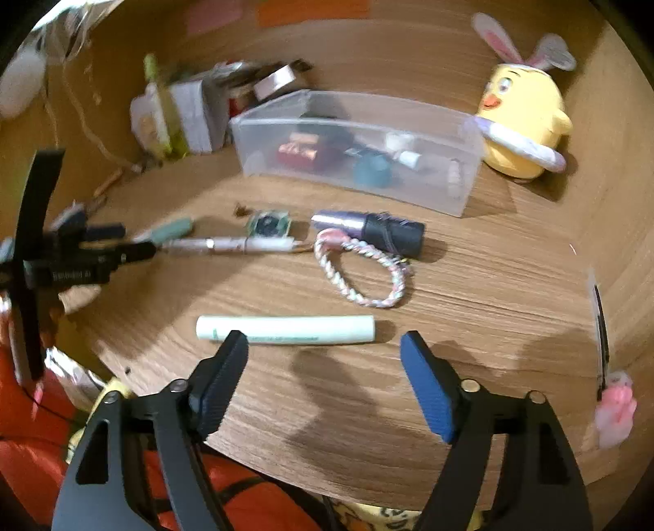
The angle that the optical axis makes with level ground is 48°.
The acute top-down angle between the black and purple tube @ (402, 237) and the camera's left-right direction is 25°.
